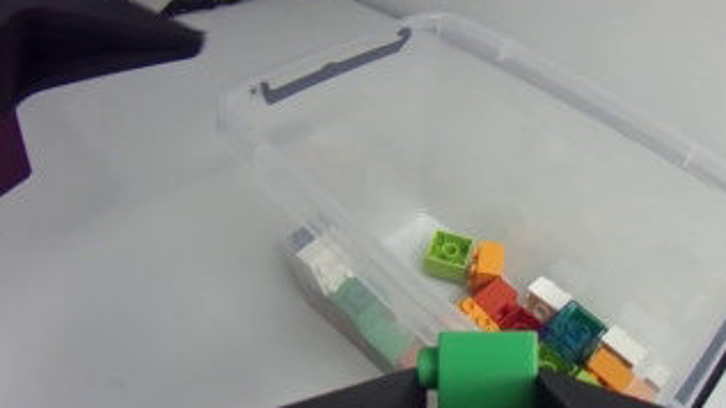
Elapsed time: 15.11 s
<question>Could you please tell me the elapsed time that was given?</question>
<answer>15.11 s</answer>
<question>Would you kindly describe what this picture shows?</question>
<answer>A clear plastic bin holding colorful toy bricks sits on a pale surface, with a green brick close to the camera and dark gripper parts at the edges of the view.</answer>
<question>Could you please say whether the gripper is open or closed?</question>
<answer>The gripper appears to be open.</answer>
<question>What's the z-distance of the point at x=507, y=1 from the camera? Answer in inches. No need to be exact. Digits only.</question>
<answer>24</answer>
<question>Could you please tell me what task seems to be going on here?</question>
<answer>Sorting toy bricks with a bin</answer>
